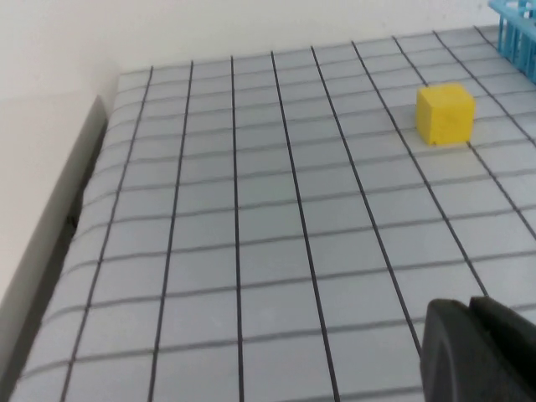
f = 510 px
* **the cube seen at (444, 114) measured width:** 5.0 cm
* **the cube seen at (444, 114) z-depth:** 43.1 cm
